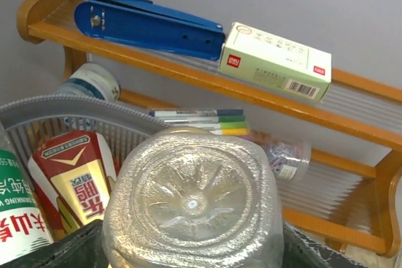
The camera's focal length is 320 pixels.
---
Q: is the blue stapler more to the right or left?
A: left
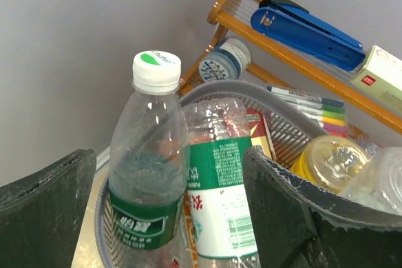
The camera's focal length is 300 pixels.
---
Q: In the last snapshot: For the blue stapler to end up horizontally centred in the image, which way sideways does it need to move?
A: left
